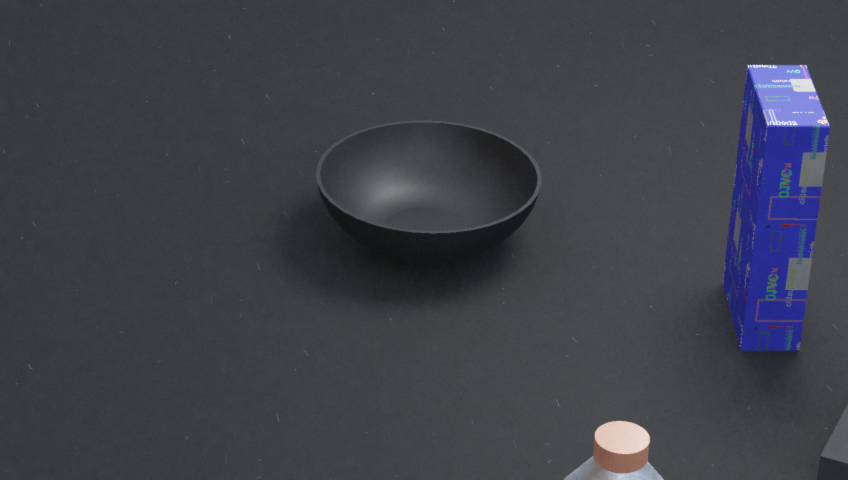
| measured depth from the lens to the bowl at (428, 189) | 1.7 m |
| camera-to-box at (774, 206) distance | 1.5 m |
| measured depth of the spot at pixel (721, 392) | 1.5 m |
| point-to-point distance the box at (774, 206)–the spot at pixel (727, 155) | 0.3 m |
